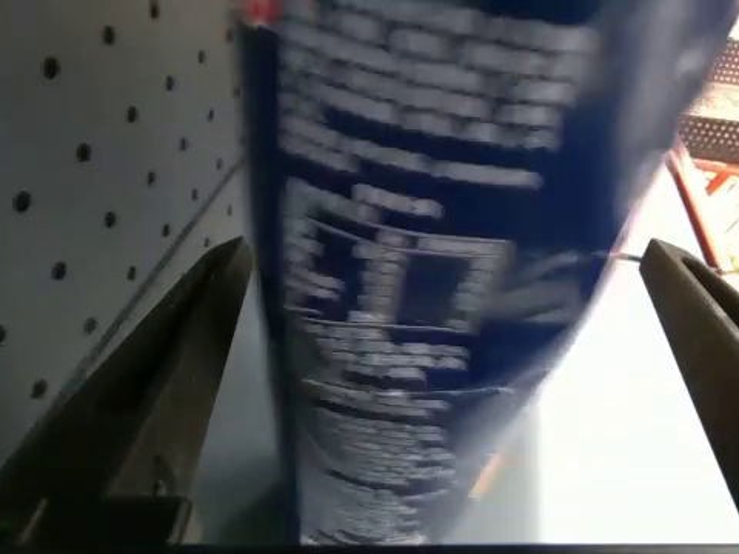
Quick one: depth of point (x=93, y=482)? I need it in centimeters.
6.7 centimeters
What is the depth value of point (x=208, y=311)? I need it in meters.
0.098 meters
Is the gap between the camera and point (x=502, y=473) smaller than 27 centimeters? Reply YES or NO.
YES
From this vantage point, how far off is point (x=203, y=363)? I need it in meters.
0.095 meters
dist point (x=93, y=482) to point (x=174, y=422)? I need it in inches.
0.7 inches
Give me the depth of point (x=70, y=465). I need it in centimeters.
6.9 centimeters
